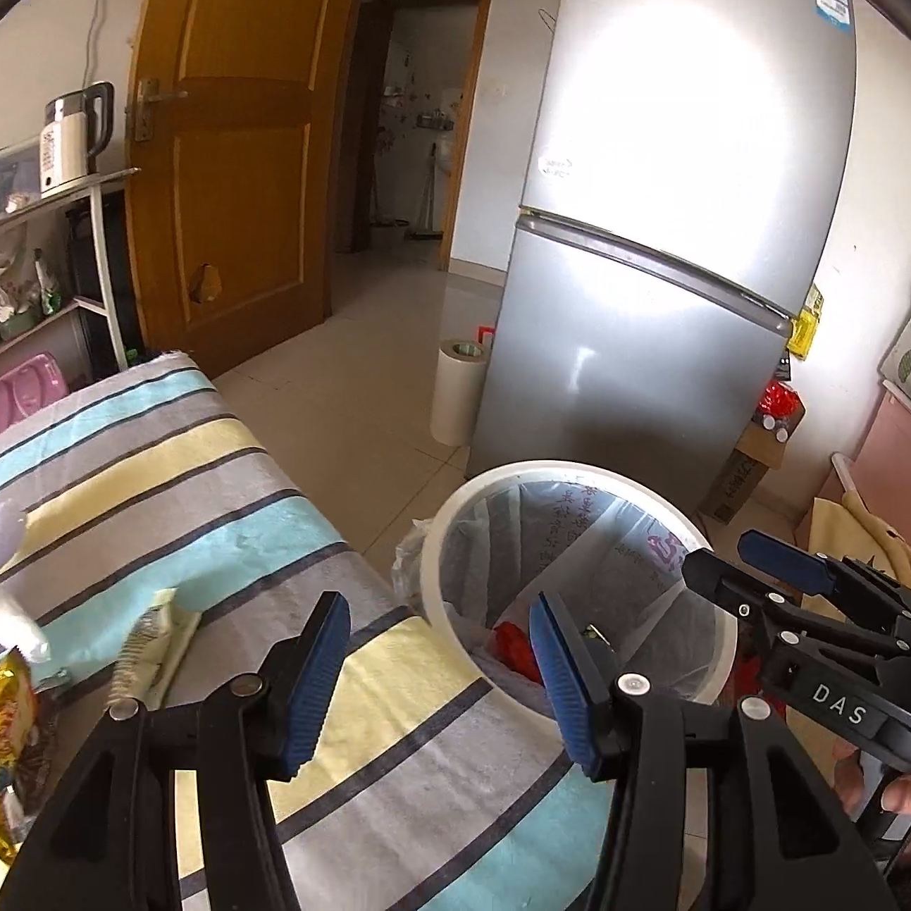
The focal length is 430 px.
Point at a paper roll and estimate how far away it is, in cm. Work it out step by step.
Pixel: (459, 390)
Edge pixels: (447, 445), (465, 340)
Apparent size = sqrt((465 - 447)^2 + (445 - 340)^2) = 107 px
Real size ≈ 27.2 cm
Distance = focal length * real size / apparent size = 430 * 27.2 / 107 = 109.3 cm
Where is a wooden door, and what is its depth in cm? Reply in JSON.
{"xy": [237, 171], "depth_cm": 89.7}
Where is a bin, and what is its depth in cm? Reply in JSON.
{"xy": [720, 671], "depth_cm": 22.7}
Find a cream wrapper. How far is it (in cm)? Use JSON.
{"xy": [151, 651], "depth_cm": 14.7}
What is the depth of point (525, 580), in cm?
43.0
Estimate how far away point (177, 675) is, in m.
0.15
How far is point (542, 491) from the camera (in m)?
0.37
